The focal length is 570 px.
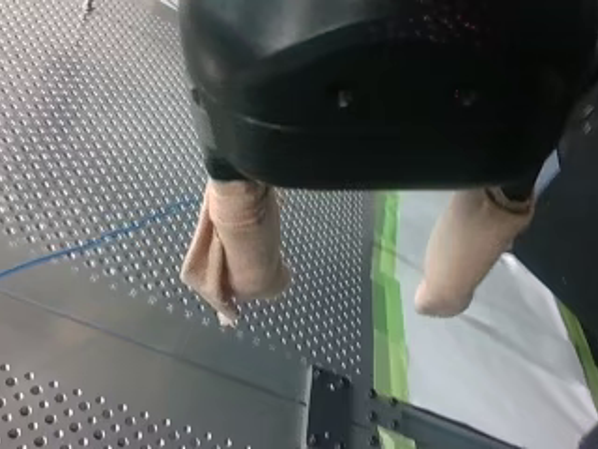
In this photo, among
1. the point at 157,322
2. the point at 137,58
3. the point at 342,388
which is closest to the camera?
the point at 157,322

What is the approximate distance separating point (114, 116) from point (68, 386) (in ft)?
1.33

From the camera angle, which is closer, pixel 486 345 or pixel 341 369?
pixel 341 369

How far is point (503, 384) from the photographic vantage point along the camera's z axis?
80.1 centimetres

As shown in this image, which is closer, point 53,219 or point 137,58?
point 53,219

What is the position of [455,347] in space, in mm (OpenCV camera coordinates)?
(224, 176, 803)

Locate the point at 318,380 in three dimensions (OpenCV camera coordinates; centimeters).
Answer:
(2.2, 17.4, 62.7)

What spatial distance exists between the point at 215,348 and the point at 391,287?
32.2cm

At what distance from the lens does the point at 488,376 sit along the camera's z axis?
31.33 inches

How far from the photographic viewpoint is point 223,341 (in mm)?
606

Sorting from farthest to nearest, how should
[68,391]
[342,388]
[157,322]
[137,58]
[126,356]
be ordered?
[137,58] > [342,388] > [157,322] > [126,356] > [68,391]

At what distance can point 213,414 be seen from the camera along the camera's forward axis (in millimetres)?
542

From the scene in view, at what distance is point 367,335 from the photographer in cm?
72.5

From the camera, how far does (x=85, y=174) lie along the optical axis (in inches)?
26.63

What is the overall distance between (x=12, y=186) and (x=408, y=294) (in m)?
0.53

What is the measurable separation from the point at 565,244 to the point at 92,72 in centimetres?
87.1

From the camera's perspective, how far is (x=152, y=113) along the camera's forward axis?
825 mm

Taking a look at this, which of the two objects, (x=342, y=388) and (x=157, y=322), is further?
(x=342, y=388)

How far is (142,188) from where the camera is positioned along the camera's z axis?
709 mm

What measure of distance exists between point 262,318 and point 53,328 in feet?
0.73

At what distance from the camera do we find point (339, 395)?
627mm

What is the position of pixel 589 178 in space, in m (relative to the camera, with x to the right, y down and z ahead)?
(0.530, -0.084, 1.021)

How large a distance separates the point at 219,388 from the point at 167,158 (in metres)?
0.34
